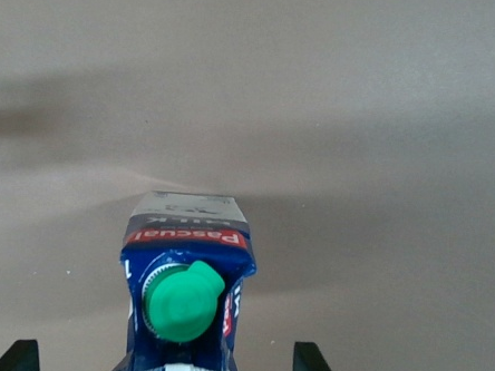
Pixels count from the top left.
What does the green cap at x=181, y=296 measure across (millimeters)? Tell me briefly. The real-world width of the green cap at x=181, y=296 is close to 35 mm.
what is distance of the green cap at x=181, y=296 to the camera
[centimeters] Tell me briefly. The distance between the lens and the green cap at x=181, y=296 is 18.1 cm.
